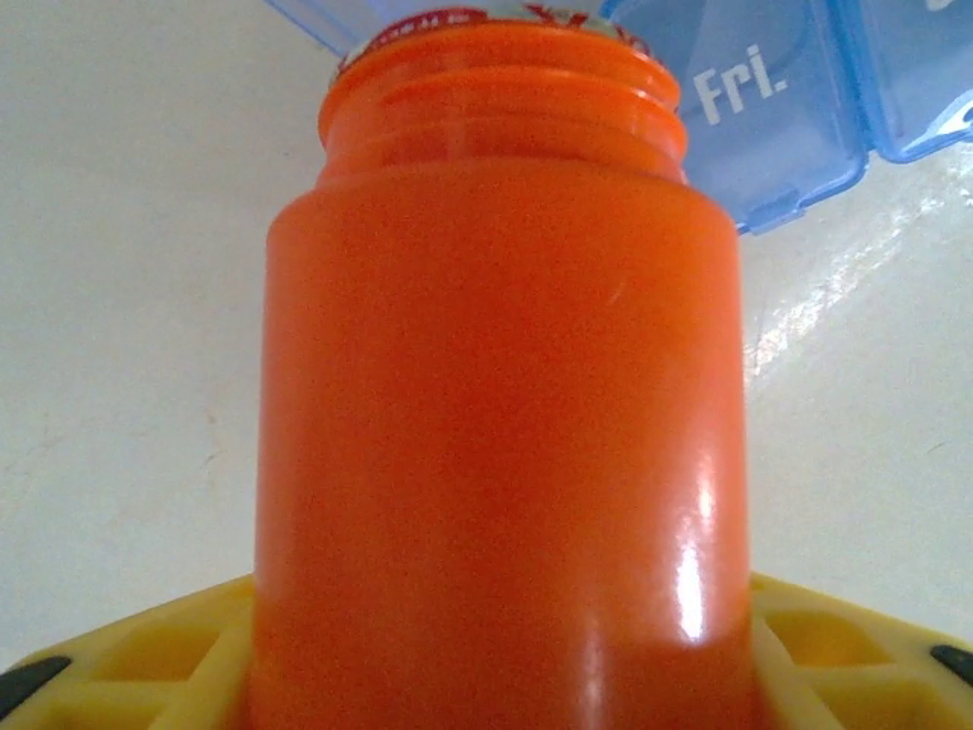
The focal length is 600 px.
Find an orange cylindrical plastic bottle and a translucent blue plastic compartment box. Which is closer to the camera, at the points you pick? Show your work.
Orange cylindrical plastic bottle: at (502, 510), depth ~ 5.5 cm
Translucent blue plastic compartment box: at (798, 87), depth ~ 7.9 cm
Depths: 5.5 < 7.9
Closer: orange cylindrical plastic bottle
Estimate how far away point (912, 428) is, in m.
0.126
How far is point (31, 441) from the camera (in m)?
0.170
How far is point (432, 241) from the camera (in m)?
0.057
